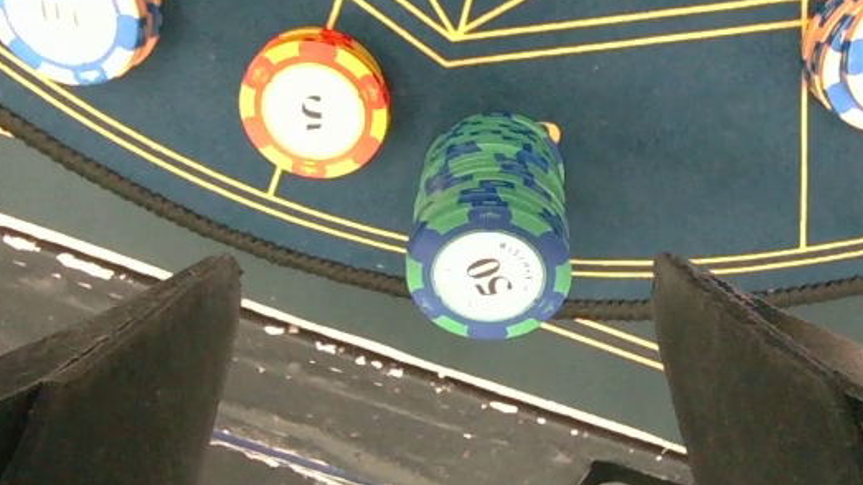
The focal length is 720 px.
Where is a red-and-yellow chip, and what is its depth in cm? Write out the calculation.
Location: (312, 93)
Opposite edges: (240, 103), (388, 103)
Size in pixels = 388 - 240 = 148 px
Actual size ≈ 4.0 cm
Distance from the camera = focal length · actual size / size in pixels = 720 · 4.0 / 148 = 19.5 cm
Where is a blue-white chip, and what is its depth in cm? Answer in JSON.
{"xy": [65, 14], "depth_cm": 18.3}
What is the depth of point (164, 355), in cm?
11.2
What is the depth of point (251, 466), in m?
0.288
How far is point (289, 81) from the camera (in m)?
0.189
